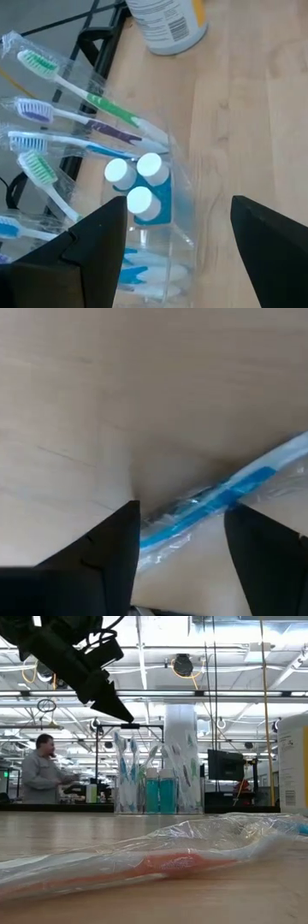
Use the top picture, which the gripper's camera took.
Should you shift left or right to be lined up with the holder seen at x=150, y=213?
left
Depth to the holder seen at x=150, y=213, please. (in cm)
21.7cm
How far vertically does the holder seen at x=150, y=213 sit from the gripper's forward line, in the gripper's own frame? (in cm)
down 6.0cm
